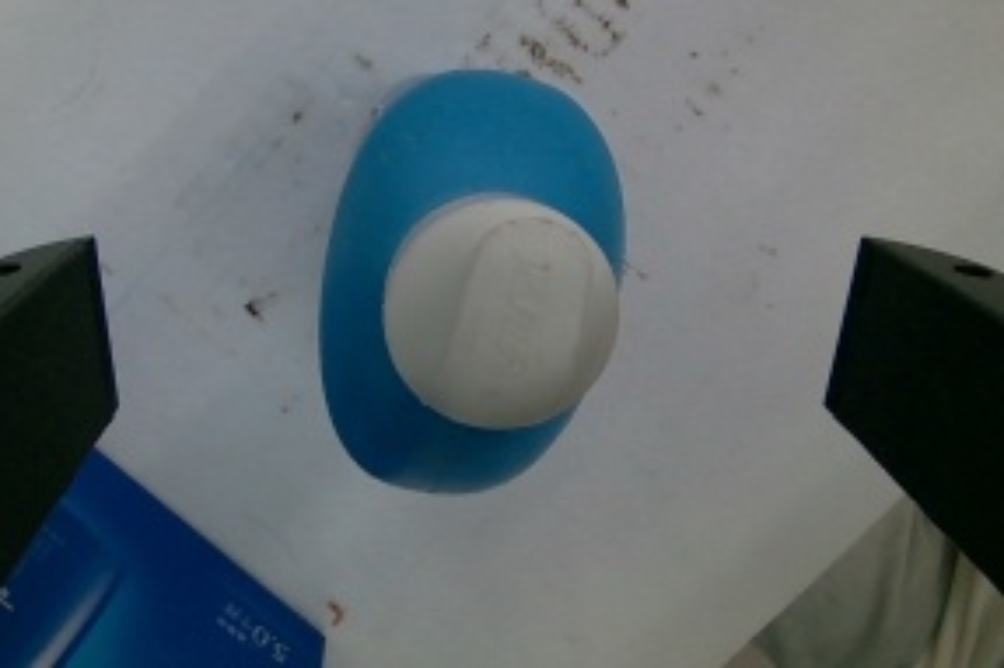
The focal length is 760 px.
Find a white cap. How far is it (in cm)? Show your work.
Pixel: (502, 288)
Edges: (386, 313), (617, 313)
Span in the image = 617 − 386 = 231 px
True span ≈ 3.1 cm
Depth = focal length × true span ÷ span in the image = 760 × 3.1 ÷ 231 = 10.2 cm
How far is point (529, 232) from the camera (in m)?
0.09
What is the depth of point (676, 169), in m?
0.29
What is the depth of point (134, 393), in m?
0.30
